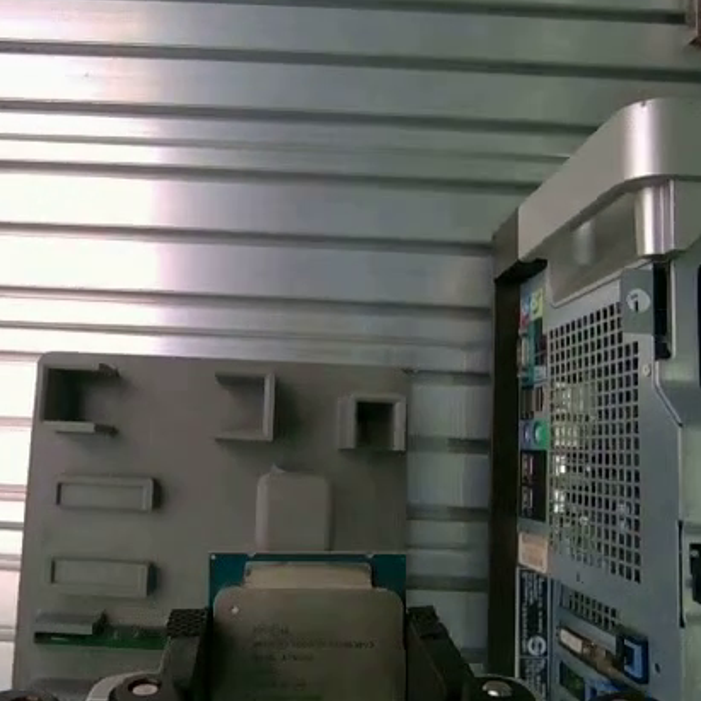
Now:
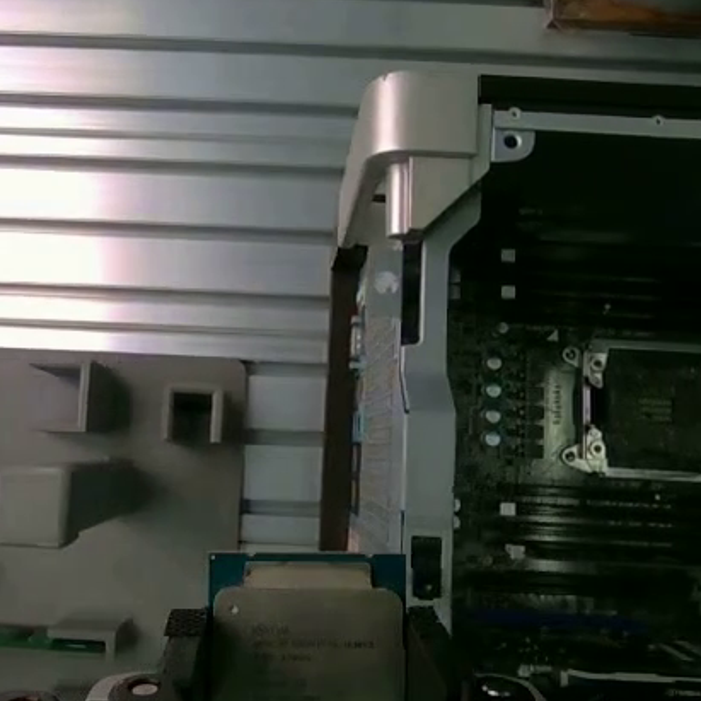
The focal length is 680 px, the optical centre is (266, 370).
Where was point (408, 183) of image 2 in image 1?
[666, 206]
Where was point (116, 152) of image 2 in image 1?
[273, 164]
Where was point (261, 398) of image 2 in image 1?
[422, 406]
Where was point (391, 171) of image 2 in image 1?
[640, 193]
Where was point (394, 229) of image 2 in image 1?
[648, 249]
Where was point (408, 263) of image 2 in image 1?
[658, 282]
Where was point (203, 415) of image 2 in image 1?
[373, 423]
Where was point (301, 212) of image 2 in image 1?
[455, 224]
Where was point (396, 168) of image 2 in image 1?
[648, 190]
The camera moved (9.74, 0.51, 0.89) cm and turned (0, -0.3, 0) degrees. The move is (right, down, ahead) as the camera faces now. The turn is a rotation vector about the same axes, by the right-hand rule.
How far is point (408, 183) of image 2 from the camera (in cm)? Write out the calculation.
In image 1: (666, 206)
Lens distortion: small
Corrected for the turn = (666, 206) rotated by (0, 0.3, 0) degrees = (671, 205)
Shift in x = 671 - 408 = 263 px
Pixels from centre = 671 - 266 = 405 px
Depth = (focal length * move right - pixels from centre * move ahead) / shift = (680 * 9.74 - 405 * 0.89) / 263 = (6623.2 - 360.45) / 263 = 6262.75 / 263 = 23.8 cm
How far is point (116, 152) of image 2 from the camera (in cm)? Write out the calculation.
In image 1: (273, 164)
Lens distortion: small
Corrected for the turn = (273, 164) rotated by (0, 0.3, 0) degrees = (277, 164)
Shift in x = 277 - 116 = 161 px
Pixels from centre = 277 - 266 = 11 px
Depth = (focal length * move right - pixels from centre * move ahead) / shift = (680 * 9.74 - 11 * 0.89) / 161 = (6623.2 - 9.79) / 161 = 6613.41 / 161 = 41.1 cm
